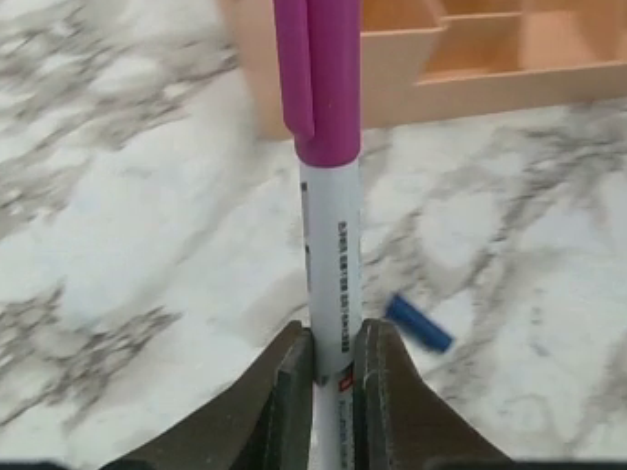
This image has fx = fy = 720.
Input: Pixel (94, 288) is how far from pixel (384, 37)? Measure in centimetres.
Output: roughly 19.0 cm
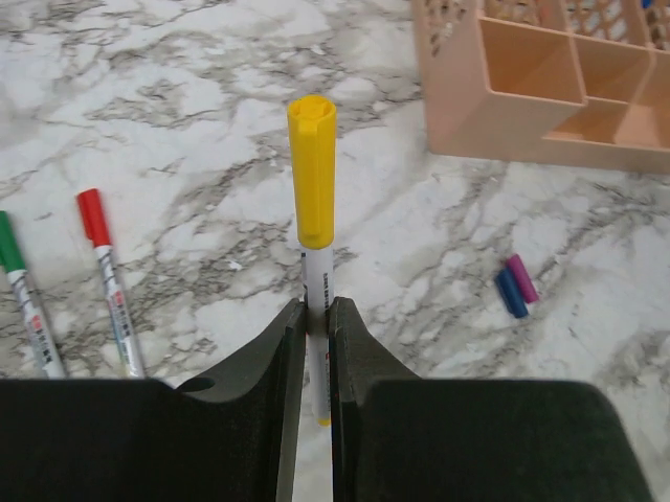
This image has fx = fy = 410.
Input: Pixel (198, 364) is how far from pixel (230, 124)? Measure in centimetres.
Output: roughly 18.0 cm
